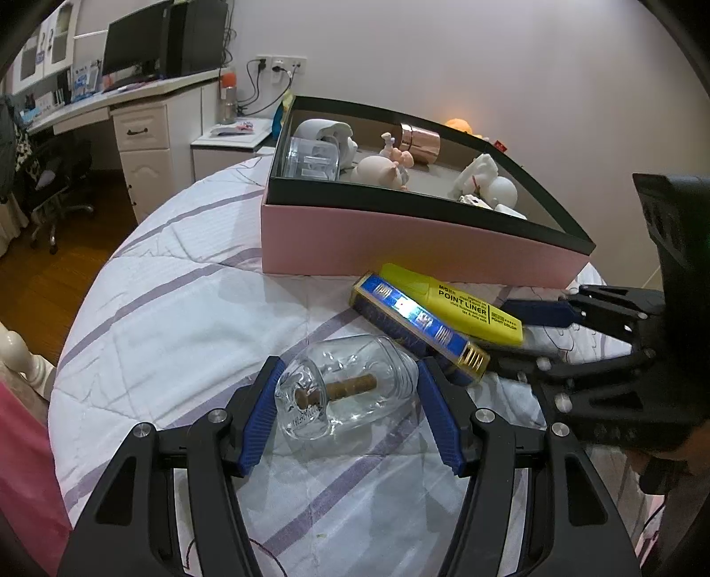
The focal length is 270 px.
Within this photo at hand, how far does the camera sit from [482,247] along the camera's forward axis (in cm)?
15.6

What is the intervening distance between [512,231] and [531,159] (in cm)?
149.5

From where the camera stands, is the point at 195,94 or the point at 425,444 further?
the point at 195,94

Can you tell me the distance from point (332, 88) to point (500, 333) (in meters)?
1.309

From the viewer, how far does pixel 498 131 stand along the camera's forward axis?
105.7 centimetres

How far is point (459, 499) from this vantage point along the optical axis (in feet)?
0.285

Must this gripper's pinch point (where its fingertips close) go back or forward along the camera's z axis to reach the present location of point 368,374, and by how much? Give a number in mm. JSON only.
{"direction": "back", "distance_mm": 33}

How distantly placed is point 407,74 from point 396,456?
4.470ft

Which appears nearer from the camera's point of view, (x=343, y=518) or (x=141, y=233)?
(x=343, y=518)

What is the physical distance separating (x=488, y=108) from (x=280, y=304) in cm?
142.9

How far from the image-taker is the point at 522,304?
6.22 inches

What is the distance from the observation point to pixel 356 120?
285 millimetres

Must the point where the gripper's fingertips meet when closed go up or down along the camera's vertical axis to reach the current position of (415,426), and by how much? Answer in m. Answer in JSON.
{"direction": "down", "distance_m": 0.025}

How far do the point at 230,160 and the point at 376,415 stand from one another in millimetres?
1123

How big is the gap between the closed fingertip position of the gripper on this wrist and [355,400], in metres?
0.033

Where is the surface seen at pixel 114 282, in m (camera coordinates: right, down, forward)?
(-0.139, -0.006, 0.119)

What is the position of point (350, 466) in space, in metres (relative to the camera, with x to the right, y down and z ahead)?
(0.001, 0.069, 0.092)

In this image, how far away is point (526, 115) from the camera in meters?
0.952

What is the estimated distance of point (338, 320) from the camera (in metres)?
0.139

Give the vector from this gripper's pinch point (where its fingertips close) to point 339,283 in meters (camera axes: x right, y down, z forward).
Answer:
(-0.005, -0.040, 0.026)

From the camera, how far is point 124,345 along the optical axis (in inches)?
3.86

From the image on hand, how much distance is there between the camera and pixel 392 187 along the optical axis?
0.625ft

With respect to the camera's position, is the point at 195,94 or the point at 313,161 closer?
the point at 313,161

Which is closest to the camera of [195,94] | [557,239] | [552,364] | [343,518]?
[343,518]

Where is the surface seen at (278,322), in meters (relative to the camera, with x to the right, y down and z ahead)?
(-0.034, 0.015, 0.130)

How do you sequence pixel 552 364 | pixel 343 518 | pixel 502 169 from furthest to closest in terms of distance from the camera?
1. pixel 502 169
2. pixel 552 364
3. pixel 343 518

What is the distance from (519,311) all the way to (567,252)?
3.17 inches
